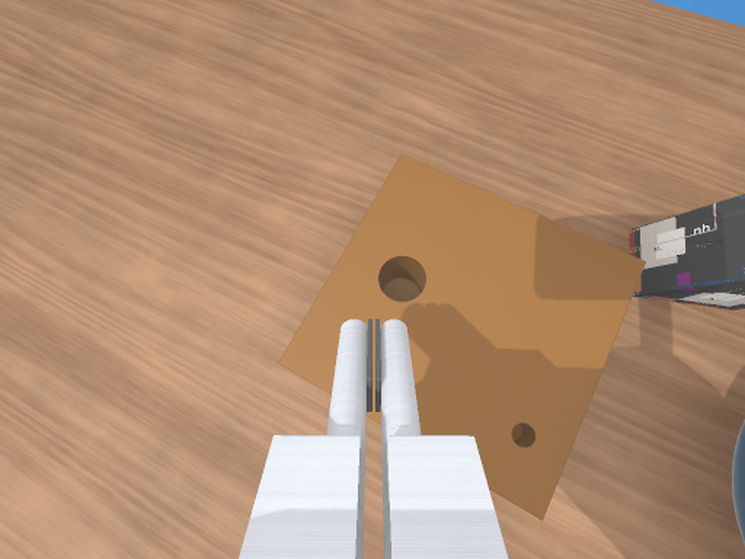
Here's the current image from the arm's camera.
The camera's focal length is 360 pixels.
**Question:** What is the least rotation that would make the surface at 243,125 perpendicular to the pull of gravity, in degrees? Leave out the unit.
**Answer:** 0

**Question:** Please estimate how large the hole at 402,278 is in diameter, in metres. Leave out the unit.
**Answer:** 0.024

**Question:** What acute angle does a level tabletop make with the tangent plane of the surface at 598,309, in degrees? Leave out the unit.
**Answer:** 0

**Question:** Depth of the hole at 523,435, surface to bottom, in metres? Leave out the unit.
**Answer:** 0.018

